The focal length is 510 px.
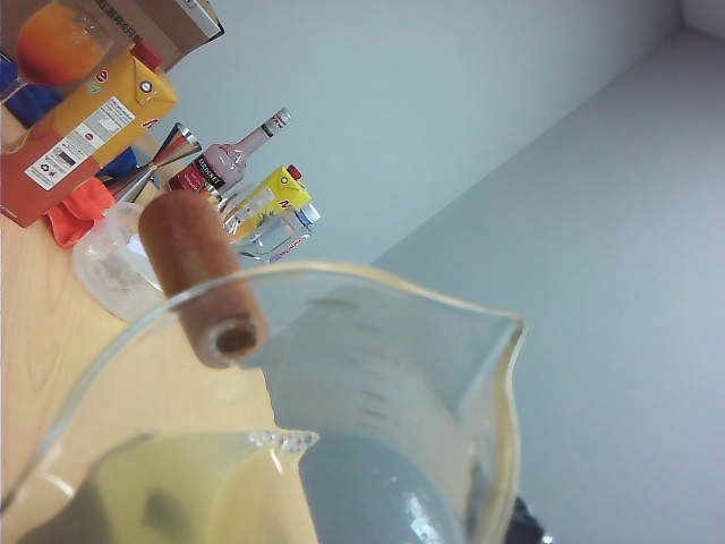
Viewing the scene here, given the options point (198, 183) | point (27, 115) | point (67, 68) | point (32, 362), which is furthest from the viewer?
point (198, 183)

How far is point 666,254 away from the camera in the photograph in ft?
5.761

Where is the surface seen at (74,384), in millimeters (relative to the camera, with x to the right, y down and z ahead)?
(-283, 110, 497)

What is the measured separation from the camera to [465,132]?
2193mm

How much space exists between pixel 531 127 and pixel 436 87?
1.796ft

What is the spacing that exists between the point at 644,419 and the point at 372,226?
4.273 ft

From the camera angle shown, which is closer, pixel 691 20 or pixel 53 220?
pixel 53 220

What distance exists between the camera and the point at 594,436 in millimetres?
1534

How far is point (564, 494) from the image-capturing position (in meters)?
1.475

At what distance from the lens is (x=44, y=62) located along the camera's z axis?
23.32 inches

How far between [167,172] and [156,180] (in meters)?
0.098

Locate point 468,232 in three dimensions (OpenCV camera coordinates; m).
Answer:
(0.437, -0.165, 2.263)

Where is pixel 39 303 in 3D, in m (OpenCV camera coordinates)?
(-0.341, 0.034, 0.535)

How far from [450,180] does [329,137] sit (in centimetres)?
62.9

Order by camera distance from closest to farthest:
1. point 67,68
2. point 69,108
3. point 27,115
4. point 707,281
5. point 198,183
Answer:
point 69,108 < point 67,68 < point 27,115 < point 198,183 < point 707,281

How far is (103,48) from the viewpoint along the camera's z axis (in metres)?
0.614

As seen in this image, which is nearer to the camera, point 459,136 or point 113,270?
point 113,270

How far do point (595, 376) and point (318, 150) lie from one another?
49.89 inches

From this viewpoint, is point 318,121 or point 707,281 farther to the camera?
point 318,121

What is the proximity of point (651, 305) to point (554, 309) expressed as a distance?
304mm

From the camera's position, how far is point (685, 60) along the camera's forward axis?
7.129ft

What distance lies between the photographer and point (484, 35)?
1967 millimetres

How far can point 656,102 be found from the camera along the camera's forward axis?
2.148m
